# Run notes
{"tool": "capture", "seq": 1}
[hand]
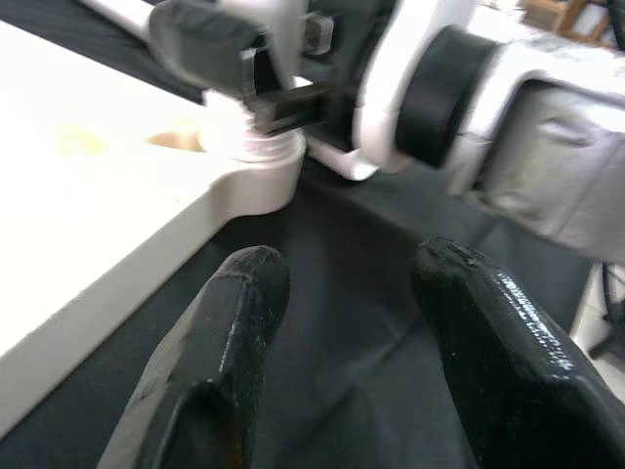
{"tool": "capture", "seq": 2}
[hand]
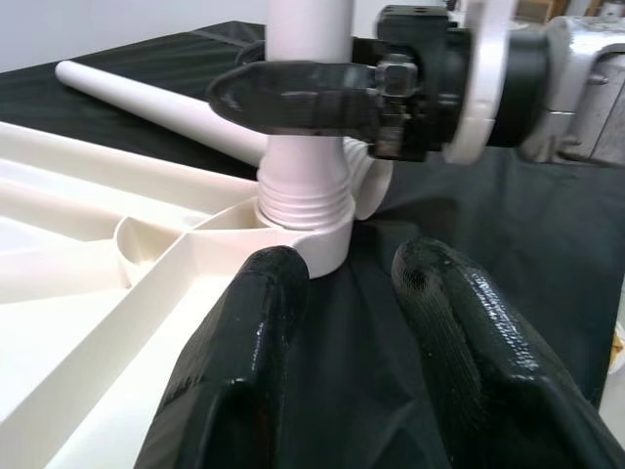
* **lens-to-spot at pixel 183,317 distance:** 18.5 centimeters
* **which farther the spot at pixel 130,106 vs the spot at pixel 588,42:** the spot at pixel 130,106
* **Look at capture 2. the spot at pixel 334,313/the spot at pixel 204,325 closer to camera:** the spot at pixel 204,325
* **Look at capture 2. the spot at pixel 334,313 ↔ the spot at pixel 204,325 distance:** 15.3 centimeters
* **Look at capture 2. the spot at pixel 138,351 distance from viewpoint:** 16.8 centimeters
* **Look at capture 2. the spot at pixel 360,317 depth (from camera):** 21.6 centimeters
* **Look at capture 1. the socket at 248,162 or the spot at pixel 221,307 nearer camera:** the spot at pixel 221,307
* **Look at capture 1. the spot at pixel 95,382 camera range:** 14.7 centimeters
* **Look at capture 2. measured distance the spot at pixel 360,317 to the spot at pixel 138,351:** 11.1 centimeters
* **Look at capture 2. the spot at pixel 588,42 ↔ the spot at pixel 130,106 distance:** 33.4 centimeters
